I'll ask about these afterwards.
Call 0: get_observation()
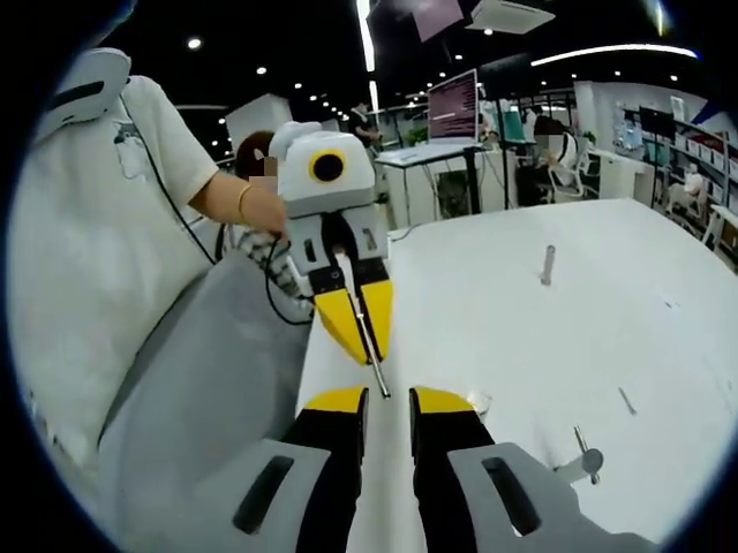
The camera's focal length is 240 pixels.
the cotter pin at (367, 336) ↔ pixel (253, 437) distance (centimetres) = 23.2
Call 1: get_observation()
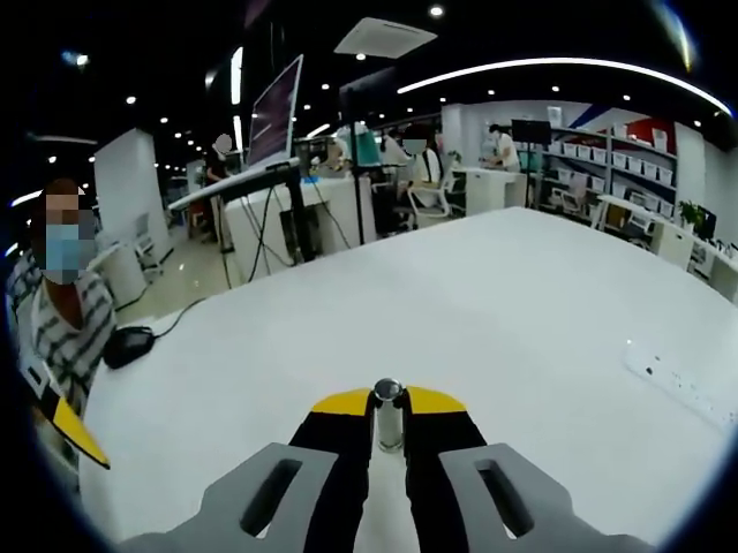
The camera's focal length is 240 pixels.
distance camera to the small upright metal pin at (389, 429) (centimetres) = 11.8
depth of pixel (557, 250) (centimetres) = 39.5
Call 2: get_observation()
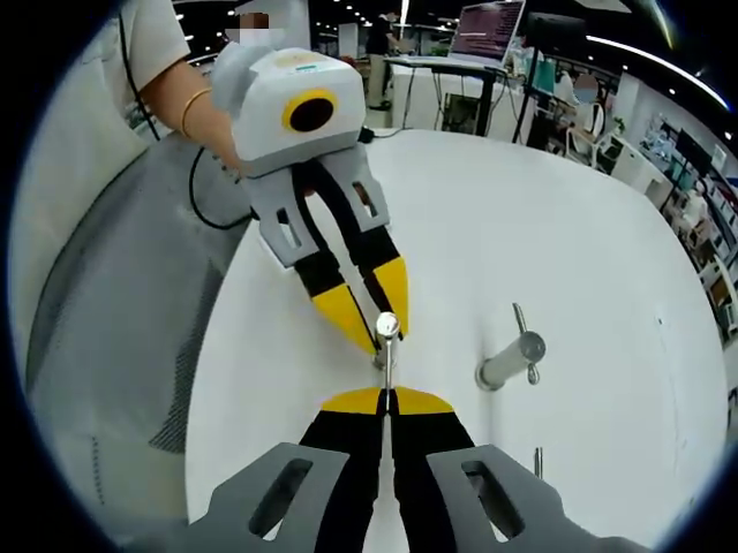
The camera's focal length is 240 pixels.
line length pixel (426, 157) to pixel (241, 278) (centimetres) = 33.4
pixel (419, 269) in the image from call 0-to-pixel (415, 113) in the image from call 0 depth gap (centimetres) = 408.4
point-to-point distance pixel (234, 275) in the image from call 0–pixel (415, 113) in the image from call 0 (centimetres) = 573.5
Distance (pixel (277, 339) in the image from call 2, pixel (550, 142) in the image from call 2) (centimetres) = 236.1
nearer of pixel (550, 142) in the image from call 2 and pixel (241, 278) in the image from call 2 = pixel (241, 278) in the image from call 2
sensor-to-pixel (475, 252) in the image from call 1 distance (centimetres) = 39.7
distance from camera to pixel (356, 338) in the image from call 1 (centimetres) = 23.3
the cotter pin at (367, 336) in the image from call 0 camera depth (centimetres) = 13.4
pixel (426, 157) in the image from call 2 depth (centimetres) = 36.9
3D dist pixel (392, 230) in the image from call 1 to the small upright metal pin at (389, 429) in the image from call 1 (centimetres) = 210.6
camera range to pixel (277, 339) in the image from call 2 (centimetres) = 18.4
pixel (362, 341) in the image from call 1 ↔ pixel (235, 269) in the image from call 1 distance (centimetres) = 271.7
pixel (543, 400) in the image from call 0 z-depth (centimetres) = 18.3
